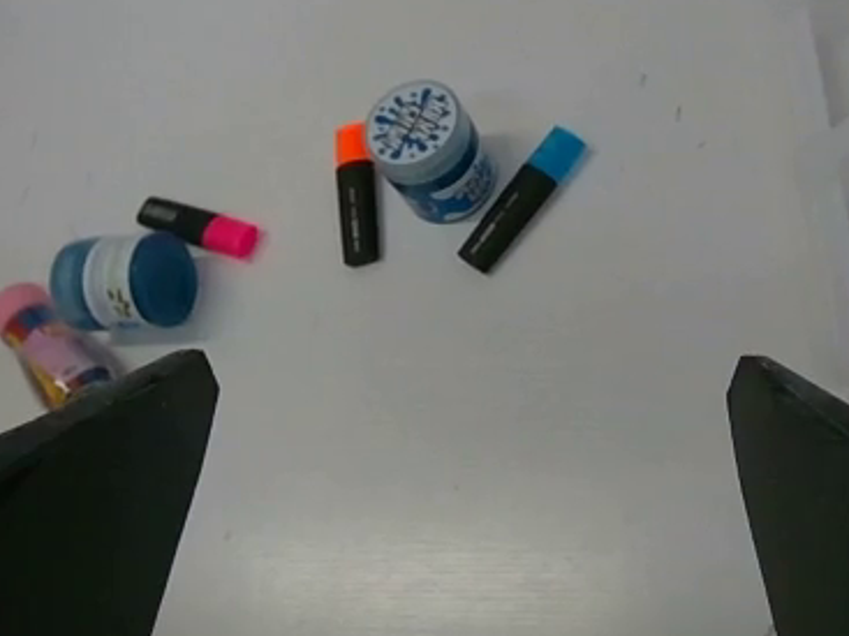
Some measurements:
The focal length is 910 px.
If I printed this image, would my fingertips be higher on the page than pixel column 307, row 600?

Yes.

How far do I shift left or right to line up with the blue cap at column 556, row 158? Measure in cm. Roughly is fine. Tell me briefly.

4 centimetres to the right to line up with the blue cap at column 556, row 158.

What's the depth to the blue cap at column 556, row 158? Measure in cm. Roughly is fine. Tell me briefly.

It's roughly 57 centimetres from the lens.

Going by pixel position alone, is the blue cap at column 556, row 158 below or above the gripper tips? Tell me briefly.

The blue cap at column 556, row 158 appears above the gripper tips in the camera image.

